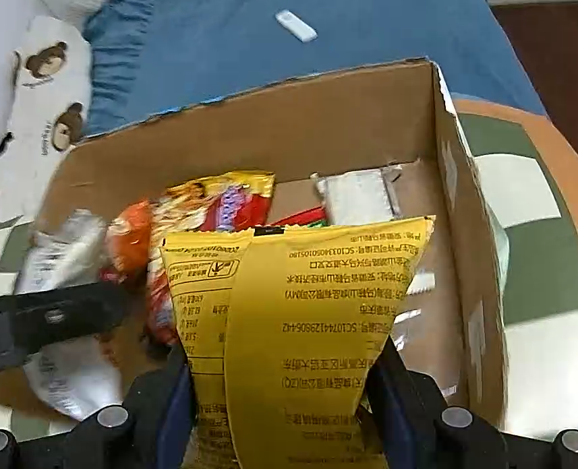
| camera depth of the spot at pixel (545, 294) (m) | 0.239 |
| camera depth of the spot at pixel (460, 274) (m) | 0.275 |
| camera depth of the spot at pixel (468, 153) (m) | 0.219 |
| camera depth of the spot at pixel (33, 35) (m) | 1.107 |
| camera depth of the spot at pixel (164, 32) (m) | 1.183 |
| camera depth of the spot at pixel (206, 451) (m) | 0.102 |
